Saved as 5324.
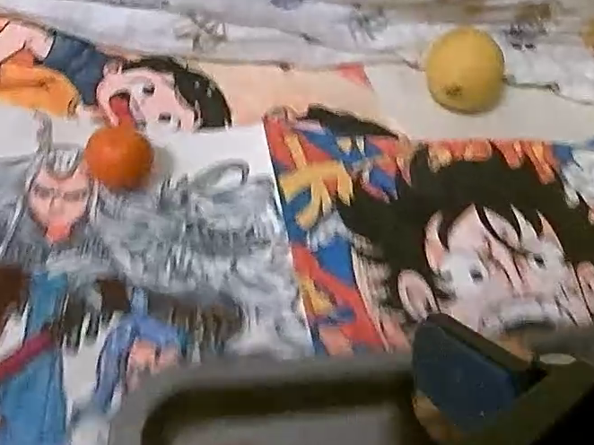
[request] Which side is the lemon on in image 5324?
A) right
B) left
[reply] A) right
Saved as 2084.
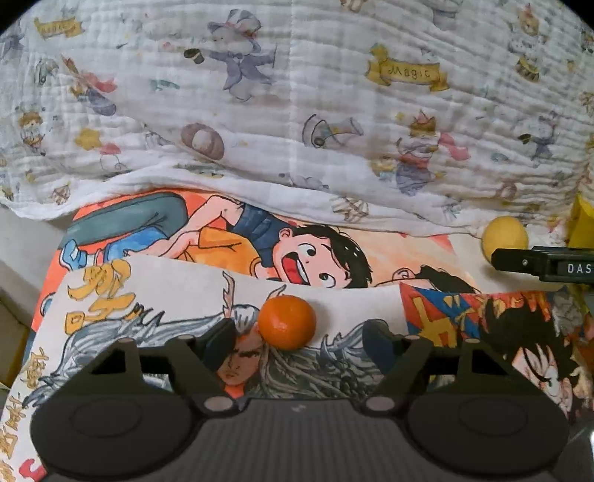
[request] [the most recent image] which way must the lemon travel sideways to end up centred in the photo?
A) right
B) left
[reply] B) left
